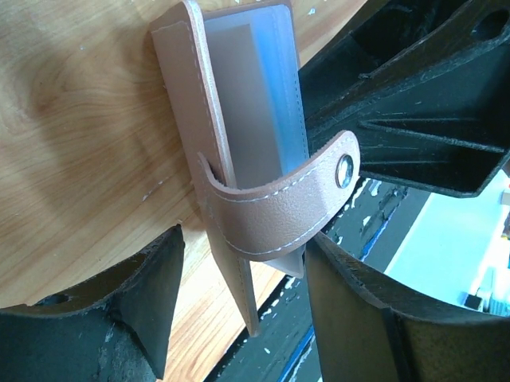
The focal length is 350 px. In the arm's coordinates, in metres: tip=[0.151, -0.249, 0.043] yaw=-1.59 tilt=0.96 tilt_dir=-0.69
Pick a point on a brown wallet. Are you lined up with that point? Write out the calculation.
Brown wallet: at (263, 219)
Where the gripper would land if lowered vertically: (198, 217)
Offset right in the image ~ -0.036 m (measured parallel to the ground, though from here the point appears right of the landing spot)
Offset up in the image ~ 0.023 m
Image right, in the arm's axes = (cos(yaw), sin(yaw)) = (cos(-1.59), sin(-1.59)) = (-0.019, -1.000)
Image up, in the arm's axes = (-sin(yaw), cos(yaw)) = (1.000, -0.019)
Move = offset right * image right + offset up * image up = -0.036 * (-0.019, -1.000) + 0.023 * (1.000, -0.019) = (0.024, 0.036) m
New position = tip + move = (0.151, -0.249) + (0.024, 0.036) = (0.175, -0.213) m
Distance to move = sqrt(0.024**2 + 0.036**2) = 0.043 m
Lined up (within 0.02 m)? 0.043 >= 0.02, so no
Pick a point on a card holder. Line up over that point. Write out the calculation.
Card holder: at (272, 192)
Where the gripper would land if lowered vertically: (198, 217)
Offset right in the image ~ -0.036 m (measured parallel to the ground, though from here the point appears right of the landing spot)
Offset up in the image ~ 0.030 m
Image right, in the arm's axes = (cos(yaw), sin(yaw)) = (cos(-1.59), sin(-1.59)) = (-0.019, -1.000)
Image up, in the arm's axes = (-sin(yaw), cos(yaw)) = (1.000, -0.019)
Move = offset right * image right + offset up * image up = -0.036 * (-0.019, -1.000) + 0.030 * (1.000, -0.019) = (0.031, 0.035) m
New position = tip + move = (0.151, -0.249) + (0.031, 0.035) = (0.182, -0.214) m
Distance to move = sqrt(0.031**2 + 0.035**2) = 0.047 m
Already lined up (within 0.02 m)? 0.047 >= 0.02, so no
